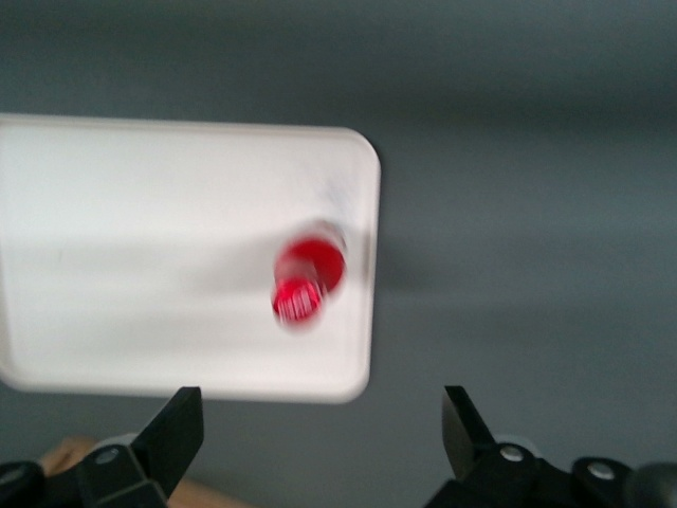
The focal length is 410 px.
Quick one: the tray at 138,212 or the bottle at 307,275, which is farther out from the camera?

tray

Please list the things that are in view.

A white tray, a red-capped bottle, a grey surface, black gripper parts and a light brown object at the lower edge are in view.

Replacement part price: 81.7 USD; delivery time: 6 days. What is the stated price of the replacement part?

The stated price of the replacement part is 81.7 USD.

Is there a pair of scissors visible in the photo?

No, there is not.

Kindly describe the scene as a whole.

A pale rectangular tray with rounded corners rests on a plain grey surface, and a somewhat blurred bottle with a red cap and red label stands on it. Black gripper fingers enter from the bottom of the view, and part of a light brown object is visible near the lower left.

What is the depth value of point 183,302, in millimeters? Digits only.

407

